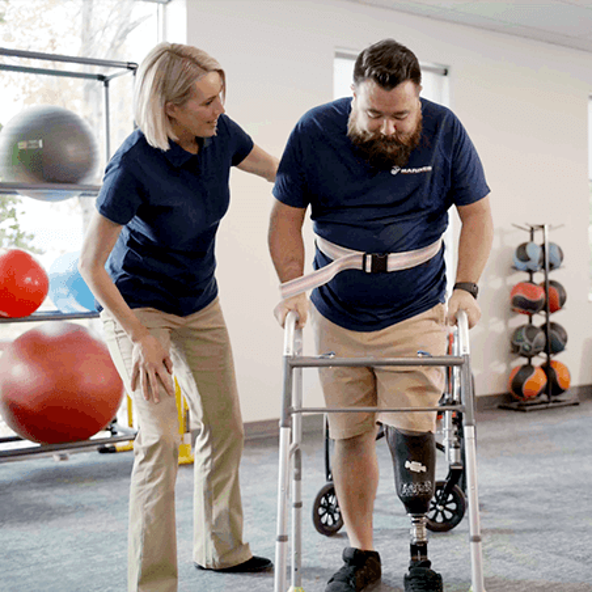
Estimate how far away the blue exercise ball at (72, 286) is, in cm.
387.1
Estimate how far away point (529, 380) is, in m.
6.082
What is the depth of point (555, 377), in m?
6.262
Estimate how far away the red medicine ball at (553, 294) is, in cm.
620.3
